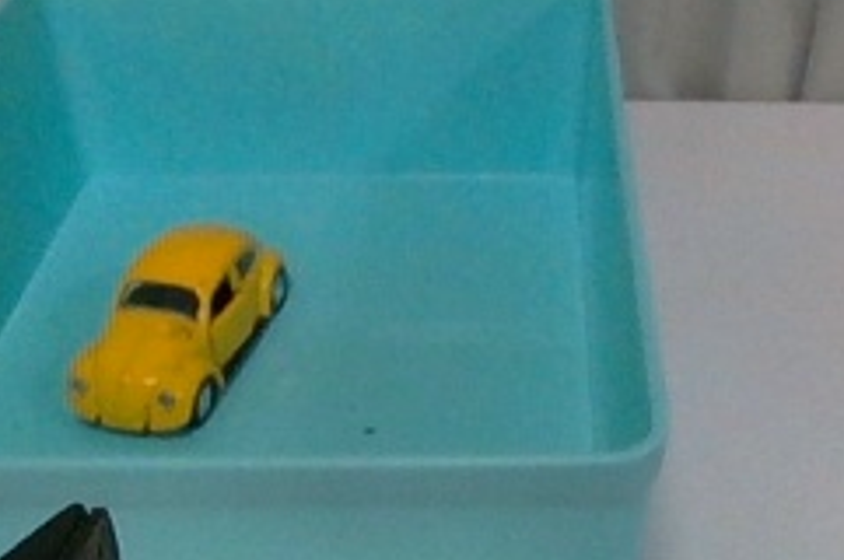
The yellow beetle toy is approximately 4.6 centimetres in width.
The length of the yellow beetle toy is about 8.3 centimetres.
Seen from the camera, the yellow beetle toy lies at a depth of 46.2 centimetres.
